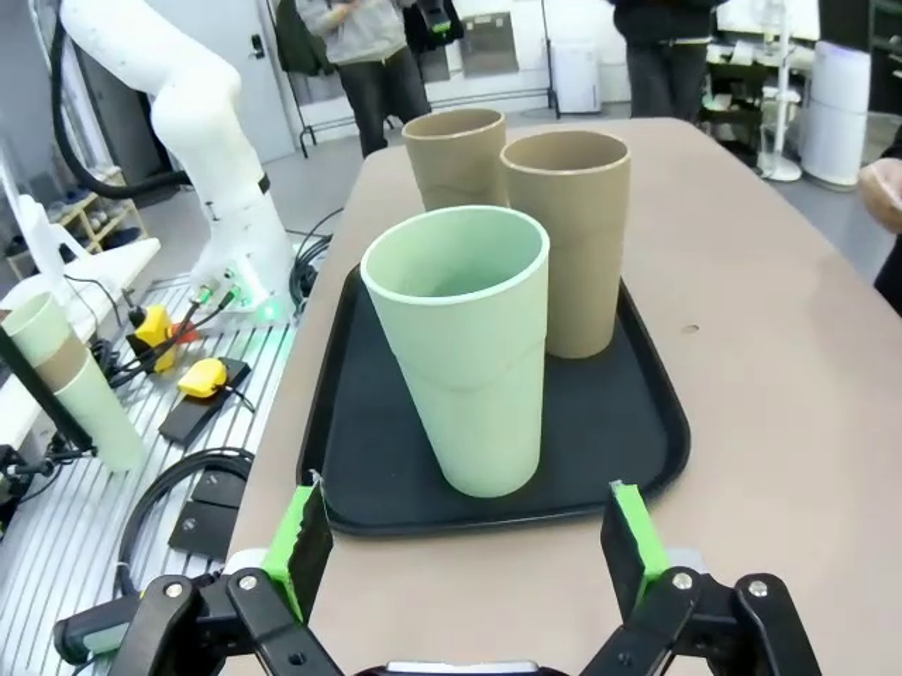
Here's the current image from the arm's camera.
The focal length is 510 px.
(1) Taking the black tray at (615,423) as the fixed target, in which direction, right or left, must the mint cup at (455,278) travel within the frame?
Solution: Right
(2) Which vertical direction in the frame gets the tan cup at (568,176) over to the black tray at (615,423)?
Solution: Down
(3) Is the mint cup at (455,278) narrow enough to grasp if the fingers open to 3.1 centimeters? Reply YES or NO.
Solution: NO
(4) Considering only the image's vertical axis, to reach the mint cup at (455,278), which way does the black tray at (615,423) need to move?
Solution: Up
